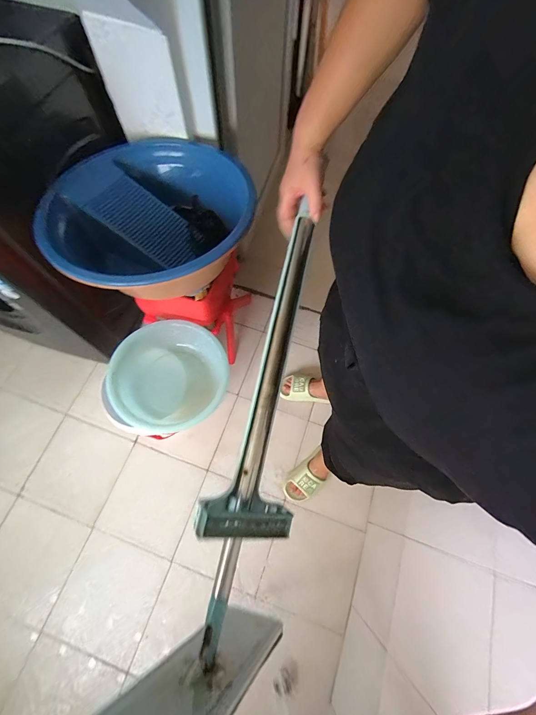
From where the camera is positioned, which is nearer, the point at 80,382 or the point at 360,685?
the point at 360,685

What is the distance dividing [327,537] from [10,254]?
4.376ft

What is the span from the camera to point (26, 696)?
0.933 metres

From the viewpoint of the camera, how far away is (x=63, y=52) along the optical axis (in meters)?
0.673

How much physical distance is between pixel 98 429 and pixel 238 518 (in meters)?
1.070

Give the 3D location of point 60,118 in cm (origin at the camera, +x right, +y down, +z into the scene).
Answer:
(-50.1, -57.6, 71.0)

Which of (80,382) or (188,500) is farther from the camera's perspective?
(80,382)

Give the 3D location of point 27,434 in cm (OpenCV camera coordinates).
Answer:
(-95.6, 30.4, 120.4)

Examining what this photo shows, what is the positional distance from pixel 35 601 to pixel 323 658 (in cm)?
95.3

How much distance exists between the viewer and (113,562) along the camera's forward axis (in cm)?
104.6

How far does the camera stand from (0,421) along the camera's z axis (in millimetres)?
1210

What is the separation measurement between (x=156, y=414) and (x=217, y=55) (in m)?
0.956

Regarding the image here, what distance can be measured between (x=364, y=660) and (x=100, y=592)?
0.848m

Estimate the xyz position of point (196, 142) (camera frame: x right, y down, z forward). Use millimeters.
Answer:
(-201, -608, 828)

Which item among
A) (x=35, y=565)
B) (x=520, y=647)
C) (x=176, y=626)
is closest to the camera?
(x=520, y=647)

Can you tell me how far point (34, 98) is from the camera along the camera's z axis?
652 mm

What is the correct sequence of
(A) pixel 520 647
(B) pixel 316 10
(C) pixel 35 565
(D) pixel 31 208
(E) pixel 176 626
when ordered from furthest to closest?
1. (B) pixel 316 10
2. (C) pixel 35 565
3. (E) pixel 176 626
4. (D) pixel 31 208
5. (A) pixel 520 647

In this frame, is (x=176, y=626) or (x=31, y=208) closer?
(x=31, y=208)

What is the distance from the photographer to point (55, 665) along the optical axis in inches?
37.60

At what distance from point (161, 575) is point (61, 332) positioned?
938 millimetres

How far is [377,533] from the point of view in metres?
1.017

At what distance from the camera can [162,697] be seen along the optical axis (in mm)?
347

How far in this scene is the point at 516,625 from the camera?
18.48 inches
